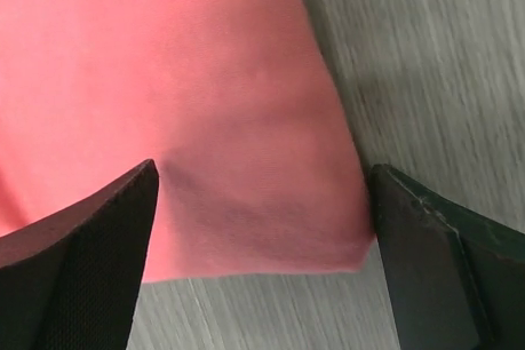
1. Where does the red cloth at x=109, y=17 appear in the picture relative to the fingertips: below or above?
Above
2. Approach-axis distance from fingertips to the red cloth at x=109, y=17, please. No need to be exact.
Roughly 6 centimeters
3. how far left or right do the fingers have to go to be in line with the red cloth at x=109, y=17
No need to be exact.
Left 6 centimeters
